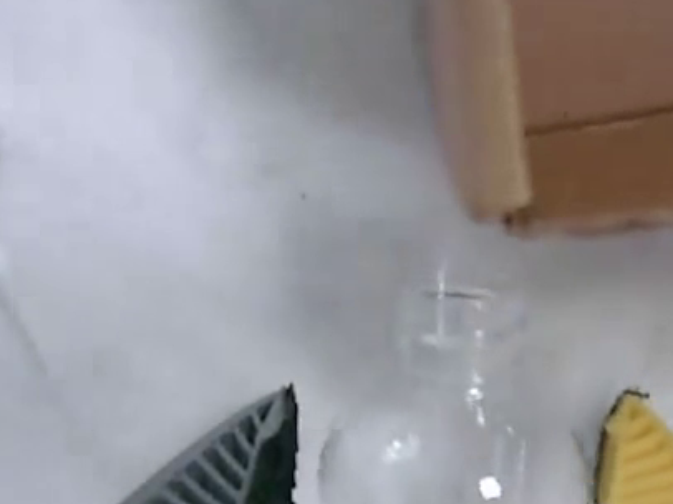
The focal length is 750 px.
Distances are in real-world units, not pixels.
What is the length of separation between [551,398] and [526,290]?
0.020 meters

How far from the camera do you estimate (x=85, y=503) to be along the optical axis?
0.143 meters

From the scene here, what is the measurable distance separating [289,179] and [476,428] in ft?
0.176

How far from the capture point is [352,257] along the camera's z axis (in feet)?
0.418

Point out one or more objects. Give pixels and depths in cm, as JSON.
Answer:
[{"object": "cardboard box", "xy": [657, 50], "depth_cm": 11.6}]

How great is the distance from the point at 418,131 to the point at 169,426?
0.070 meters

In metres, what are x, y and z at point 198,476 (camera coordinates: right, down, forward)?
(-0.019, 0.030, 0.100)

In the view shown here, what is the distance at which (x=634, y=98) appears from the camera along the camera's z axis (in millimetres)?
117

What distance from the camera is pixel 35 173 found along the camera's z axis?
0.129 metres

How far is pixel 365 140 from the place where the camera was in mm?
123

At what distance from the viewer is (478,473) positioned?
130 millimetres

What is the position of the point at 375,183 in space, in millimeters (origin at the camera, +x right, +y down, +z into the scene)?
(6, -11, 124)

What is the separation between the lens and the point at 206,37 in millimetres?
121

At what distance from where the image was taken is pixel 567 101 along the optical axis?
0.388 ft

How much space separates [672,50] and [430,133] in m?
0.039
